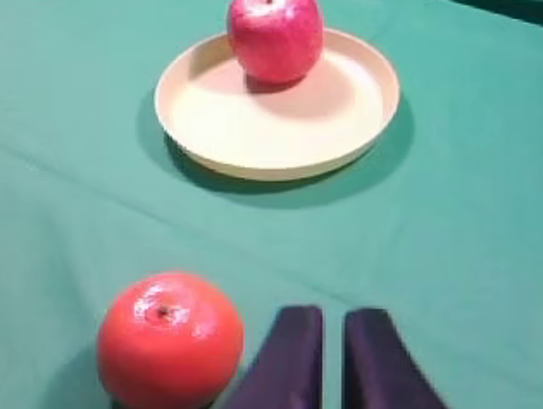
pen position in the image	No pen in this image.
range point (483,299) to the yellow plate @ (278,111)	22.2 centimetres.
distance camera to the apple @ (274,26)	63.3 centimetres.
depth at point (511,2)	77.7 centimetres.
